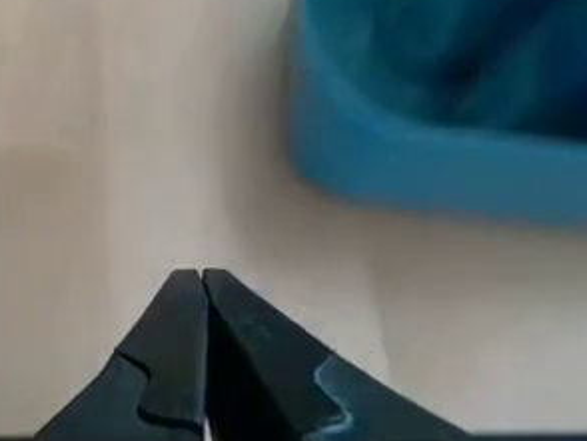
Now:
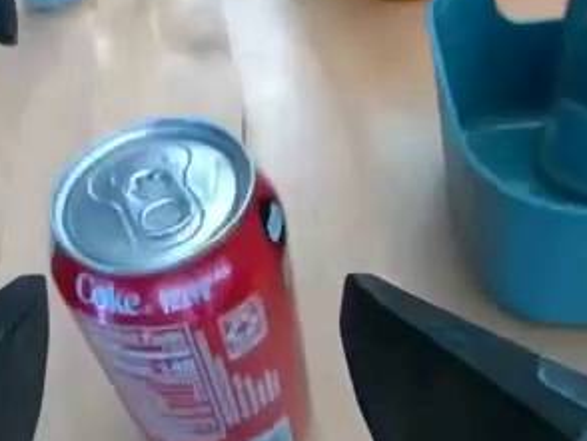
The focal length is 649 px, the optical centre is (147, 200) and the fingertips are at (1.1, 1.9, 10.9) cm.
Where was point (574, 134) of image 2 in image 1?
[421, 4]
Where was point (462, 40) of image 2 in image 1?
out of view
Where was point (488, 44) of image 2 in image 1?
out of view
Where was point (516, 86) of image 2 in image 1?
out of view
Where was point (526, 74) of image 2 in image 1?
out of view
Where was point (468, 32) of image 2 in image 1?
out of view
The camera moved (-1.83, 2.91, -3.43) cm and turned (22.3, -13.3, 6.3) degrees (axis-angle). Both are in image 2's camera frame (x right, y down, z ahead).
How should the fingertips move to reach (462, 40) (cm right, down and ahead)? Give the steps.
Same point in image 1: out of view, so can't triangulate
Estimated depth ≈ 28.4 cm
Right of the camera ≈ 13.9 cm
Down from the camera ≈ -7.1 cm
Offset = (right, down, depth) - fingertips = (13.9, -7.1, 28.4) - (1.1, 1.9, 10.9) = (12.8, -9.0, 17.5) cm
Between the fingers? no
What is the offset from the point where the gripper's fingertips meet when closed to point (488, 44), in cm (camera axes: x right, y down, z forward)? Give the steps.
Same point in image 1: out of view, so can't triangulate
Estimated depth ≈ 28.9 cm
Right of the camera = (x - centre x) · depth / focal length = (488 - 147) · 28.9 / 649 = 15.2 cm
Down from the camera = (y - centre y) · depth / focal length = (44 - 200) · 28.9 / 649 = -6.9 cm
Offset = (right, down, depth) - fingertips = (15.2, -6.9, 28.9) - (1.1, 1.9, 10.9) = (14.1, -8.8, 18.0) cm
Between the fingers? no
